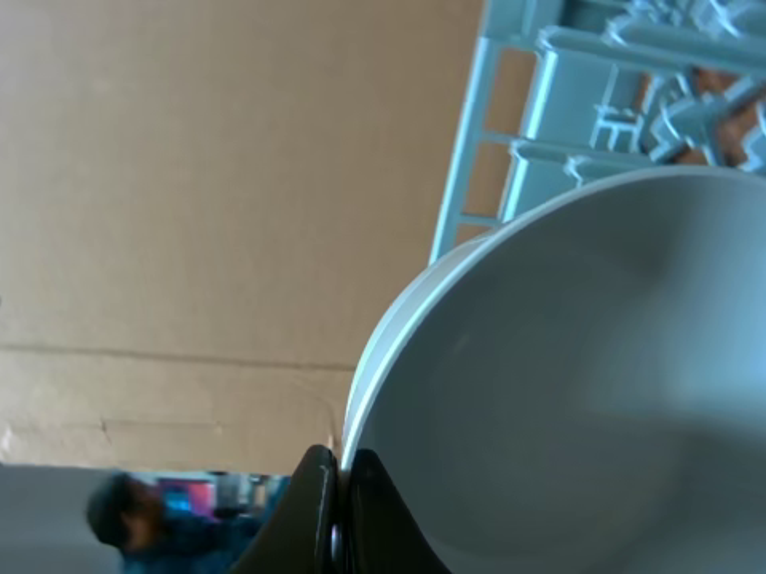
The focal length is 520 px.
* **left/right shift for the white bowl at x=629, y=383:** 7.8 centimeters right
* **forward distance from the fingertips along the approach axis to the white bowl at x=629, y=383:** 4.3 centimeters
